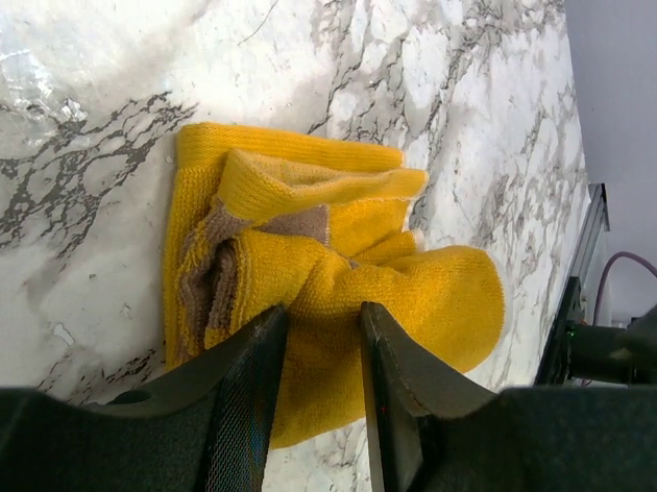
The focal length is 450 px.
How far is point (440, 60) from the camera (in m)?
0.29
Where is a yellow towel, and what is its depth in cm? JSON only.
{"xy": [355, 281], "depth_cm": 14.8}
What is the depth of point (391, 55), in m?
0.24
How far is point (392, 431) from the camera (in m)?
0.07
